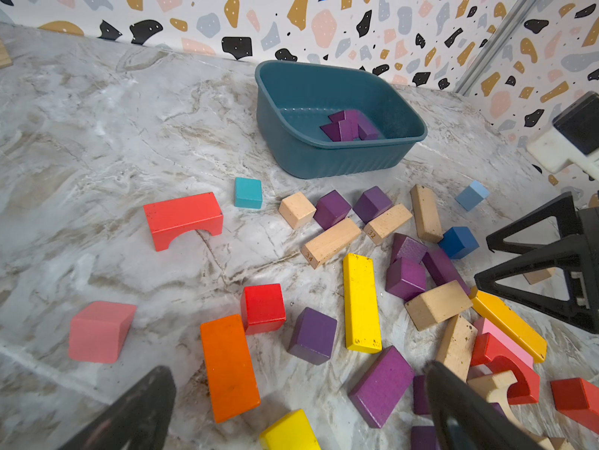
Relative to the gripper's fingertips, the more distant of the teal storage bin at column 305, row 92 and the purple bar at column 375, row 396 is the teal storage bin.
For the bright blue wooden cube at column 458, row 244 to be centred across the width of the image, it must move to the left.
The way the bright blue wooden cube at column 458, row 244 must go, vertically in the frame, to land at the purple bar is down.
